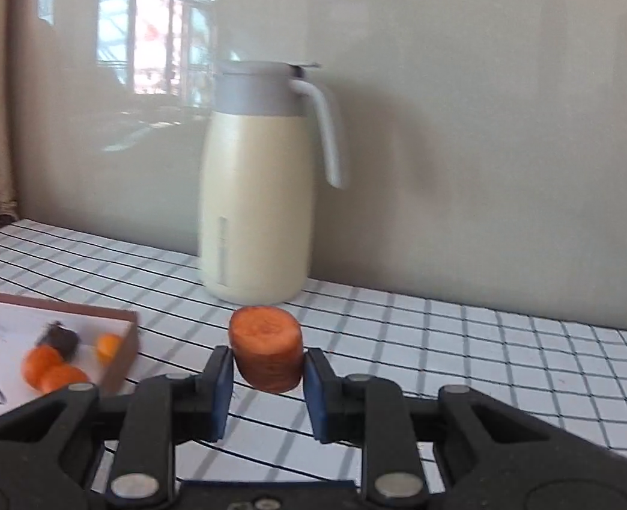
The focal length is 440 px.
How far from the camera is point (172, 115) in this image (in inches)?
24.08

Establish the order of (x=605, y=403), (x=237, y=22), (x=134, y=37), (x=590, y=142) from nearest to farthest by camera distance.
(x=605, y=403) → (x=590, y=142) → (x=237, y=22) → (x=134, y=37)

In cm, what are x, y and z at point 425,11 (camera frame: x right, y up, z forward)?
(14.4, 29.6, 47.9)

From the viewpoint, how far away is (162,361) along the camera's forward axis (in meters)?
0.397

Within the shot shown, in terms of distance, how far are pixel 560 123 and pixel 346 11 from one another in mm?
301

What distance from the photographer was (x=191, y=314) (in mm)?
481

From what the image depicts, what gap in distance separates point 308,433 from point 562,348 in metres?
0.330

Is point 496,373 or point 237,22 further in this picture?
point 237,22

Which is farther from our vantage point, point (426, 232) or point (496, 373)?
point (426, 232)

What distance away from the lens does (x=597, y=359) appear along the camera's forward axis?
44.3cm

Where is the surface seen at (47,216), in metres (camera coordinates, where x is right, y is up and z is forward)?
(-0.501, 0.074, 0.740)

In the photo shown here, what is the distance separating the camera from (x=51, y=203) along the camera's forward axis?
28.70 inches

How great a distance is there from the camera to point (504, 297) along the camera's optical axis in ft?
1.859

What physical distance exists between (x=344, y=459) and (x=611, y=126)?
495 mm

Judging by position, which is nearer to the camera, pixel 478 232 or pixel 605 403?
pixel 605 403

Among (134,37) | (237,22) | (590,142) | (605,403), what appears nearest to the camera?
(605,403)

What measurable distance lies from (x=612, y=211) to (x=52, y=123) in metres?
0.892

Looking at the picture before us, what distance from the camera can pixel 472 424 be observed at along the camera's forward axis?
7.6 centimetres

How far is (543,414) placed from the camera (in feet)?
1.181

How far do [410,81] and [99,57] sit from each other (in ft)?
1.582

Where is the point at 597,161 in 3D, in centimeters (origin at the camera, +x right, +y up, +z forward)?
(36.5, 11.6, 47.8)

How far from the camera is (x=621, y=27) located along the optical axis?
1.349 ft

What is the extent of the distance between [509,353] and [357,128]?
0.327 metres
